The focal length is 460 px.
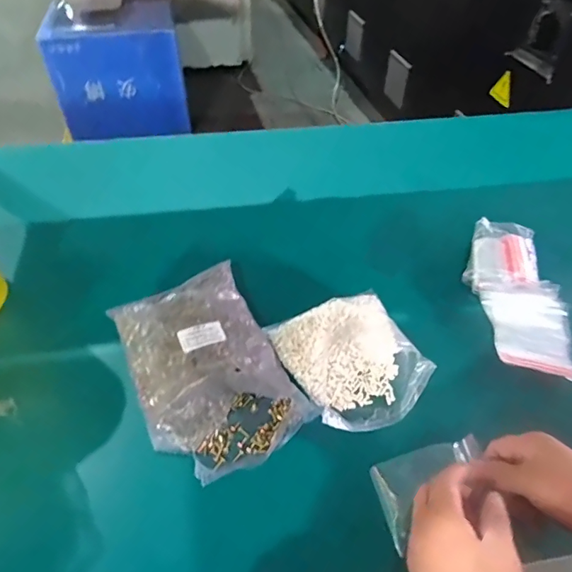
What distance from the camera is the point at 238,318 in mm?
566

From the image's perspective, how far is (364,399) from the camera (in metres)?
0.530

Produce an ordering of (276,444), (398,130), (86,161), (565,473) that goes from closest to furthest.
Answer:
(565,473) < (276,444) < (86,161) < (398,130)

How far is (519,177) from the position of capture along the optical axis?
3.274 ft

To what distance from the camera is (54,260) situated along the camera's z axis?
67.4 cm

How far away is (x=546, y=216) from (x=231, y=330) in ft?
1.859

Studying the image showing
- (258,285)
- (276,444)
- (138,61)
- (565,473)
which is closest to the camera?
(565,473)

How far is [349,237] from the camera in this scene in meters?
0.744

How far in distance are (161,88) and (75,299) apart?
7.000 feet

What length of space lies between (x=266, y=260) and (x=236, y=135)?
388 millimetres

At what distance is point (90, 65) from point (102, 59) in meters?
0.068

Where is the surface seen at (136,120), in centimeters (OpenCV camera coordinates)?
(-82.0, -91.0, 252.8)

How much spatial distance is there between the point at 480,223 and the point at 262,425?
46.1 cm

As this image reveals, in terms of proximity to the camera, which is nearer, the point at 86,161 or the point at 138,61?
the point at 86,161

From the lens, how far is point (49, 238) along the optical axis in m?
0.704

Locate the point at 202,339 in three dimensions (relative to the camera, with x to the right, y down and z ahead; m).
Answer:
(-0.095, 0.060, 0.519)

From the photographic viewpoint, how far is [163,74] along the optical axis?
7.843 ft

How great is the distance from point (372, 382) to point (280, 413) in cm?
11.7

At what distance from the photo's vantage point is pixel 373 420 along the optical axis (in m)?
0.509

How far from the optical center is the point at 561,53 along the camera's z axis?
148.3 centimetres

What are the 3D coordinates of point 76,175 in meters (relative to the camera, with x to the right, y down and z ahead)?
(-0.401, -0.213, 0.881)

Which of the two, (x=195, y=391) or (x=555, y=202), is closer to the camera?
(x=195, y=391)

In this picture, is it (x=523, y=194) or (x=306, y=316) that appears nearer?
(x=306, y=316)
